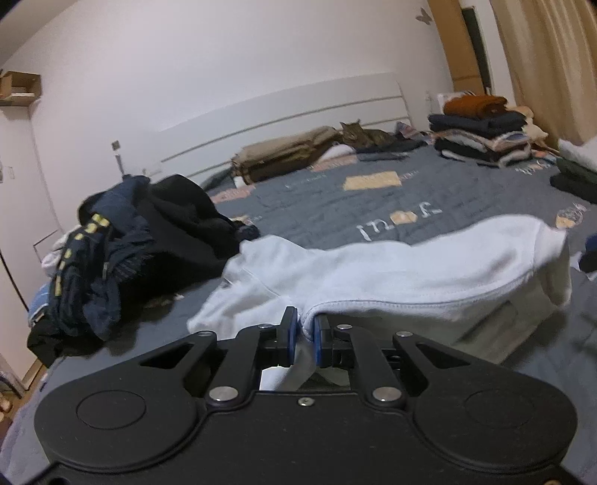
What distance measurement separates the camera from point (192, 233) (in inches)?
21.98

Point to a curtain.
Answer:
(540, 67)

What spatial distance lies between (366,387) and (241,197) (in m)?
1.22

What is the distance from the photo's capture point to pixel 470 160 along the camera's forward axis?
2.828ft

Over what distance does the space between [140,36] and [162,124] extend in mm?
757

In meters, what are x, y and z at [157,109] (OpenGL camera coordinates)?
(-1.016, 0.931, -1.540)

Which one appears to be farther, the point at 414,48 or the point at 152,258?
the point at 414,48

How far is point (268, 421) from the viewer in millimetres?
53

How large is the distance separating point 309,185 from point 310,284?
85.4 cm

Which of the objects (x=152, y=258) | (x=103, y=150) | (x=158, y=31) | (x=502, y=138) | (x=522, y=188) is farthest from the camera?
(x=103, y=150)

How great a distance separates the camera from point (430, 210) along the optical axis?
22.42 inches

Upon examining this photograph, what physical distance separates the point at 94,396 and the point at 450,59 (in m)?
2.47

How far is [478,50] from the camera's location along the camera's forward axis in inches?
54.63

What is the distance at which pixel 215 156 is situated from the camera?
1.68 m

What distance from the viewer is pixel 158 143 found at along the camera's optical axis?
1602 mm

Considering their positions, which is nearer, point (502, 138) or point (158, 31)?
point (502, 138)

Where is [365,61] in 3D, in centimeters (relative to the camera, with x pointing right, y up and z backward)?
(42.2, 132.7, -165.6)

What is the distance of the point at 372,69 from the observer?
1.69 meters
